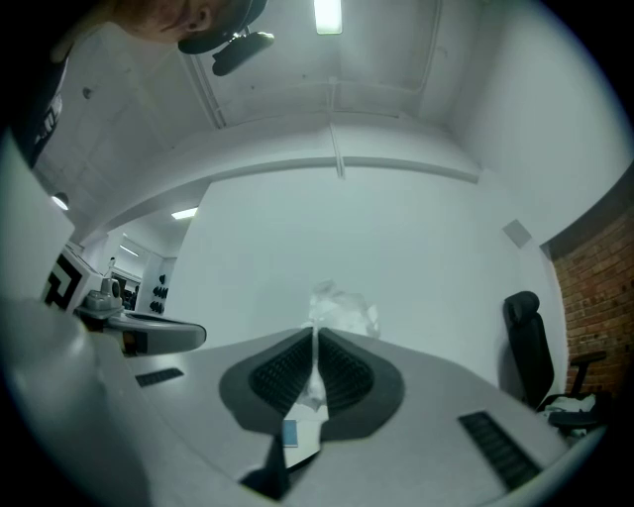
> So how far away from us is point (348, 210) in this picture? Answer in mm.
773 millimeters.
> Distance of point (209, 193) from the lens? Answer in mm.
929 millimeters.
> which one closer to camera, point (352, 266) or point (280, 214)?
Point (352, 266).
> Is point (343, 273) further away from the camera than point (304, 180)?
No.
